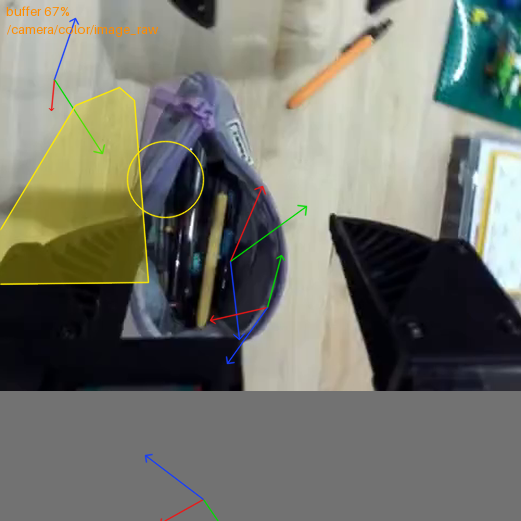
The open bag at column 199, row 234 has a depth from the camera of 33.2 centimetres.
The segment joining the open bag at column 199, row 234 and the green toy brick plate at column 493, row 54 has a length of 40.2 centimetres.
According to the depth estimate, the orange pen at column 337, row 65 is 39.7 centimetres from the camera.
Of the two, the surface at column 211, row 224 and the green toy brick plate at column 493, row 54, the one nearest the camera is the surface at column 211, row 224.
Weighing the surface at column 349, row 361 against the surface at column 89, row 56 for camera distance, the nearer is the surface at column 89, row 56.
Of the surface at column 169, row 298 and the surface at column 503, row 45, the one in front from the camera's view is the surface at column 169, row 298.
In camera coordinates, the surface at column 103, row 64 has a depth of 32.1 centimetres.
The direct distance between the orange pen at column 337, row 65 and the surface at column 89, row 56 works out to 23.2 centimetres.
